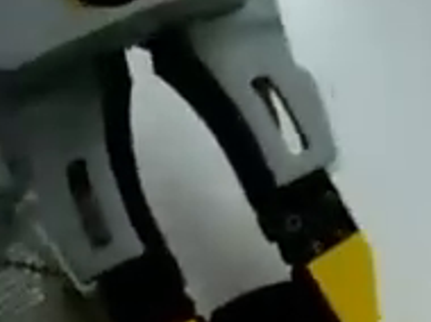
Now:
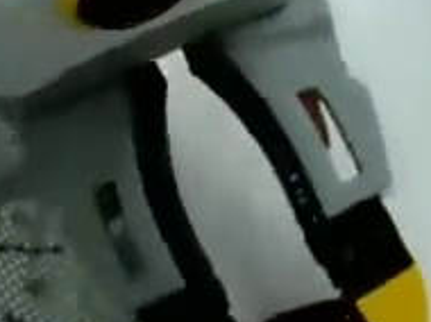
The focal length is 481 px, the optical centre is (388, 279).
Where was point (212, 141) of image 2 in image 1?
[166, 150]
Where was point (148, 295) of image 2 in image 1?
[110, 262]
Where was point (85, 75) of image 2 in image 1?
[67, 43]
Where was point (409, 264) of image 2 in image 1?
[355, 230]
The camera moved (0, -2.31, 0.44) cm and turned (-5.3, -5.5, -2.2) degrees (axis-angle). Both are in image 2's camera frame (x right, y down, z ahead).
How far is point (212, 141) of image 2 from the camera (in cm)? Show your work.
In image 1: (166, 150)
Lens distortion: too large to triangulate
Depth by eye ≈ 22.4 cm
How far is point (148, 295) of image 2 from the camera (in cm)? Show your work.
In image 1: (110, 262)
Lens distortion: too large to triangulate
Depth by eye ≈ 10.8 cm
